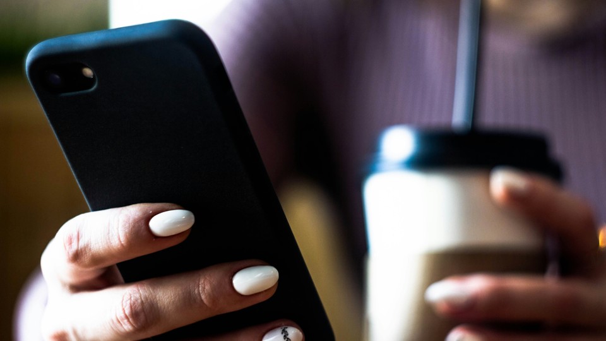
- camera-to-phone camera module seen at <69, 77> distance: 35.2 centimeters.
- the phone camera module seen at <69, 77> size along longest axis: 2.2 centimeters.
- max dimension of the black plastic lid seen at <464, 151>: 8.1 centimeters.
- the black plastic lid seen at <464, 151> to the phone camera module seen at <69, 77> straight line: 17.1 centimeters.
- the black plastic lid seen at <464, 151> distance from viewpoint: 38.2 centimeters.
